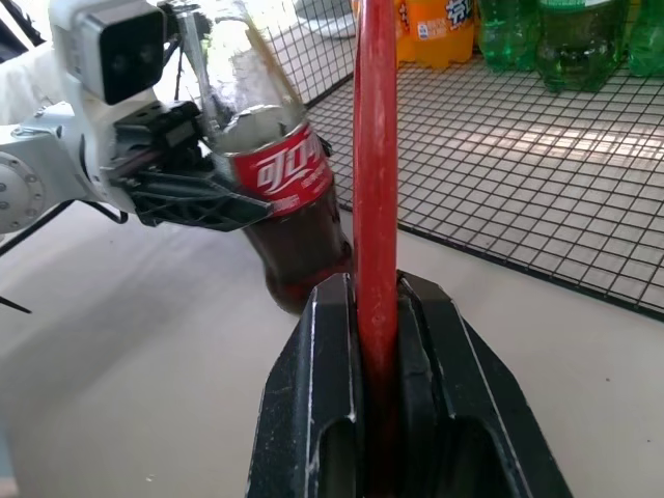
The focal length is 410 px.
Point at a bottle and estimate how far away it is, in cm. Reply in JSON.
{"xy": [264, 142], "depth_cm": 18.0}
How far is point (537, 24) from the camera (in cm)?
33.8
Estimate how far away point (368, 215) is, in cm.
7.0
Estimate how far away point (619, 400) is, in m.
0.163
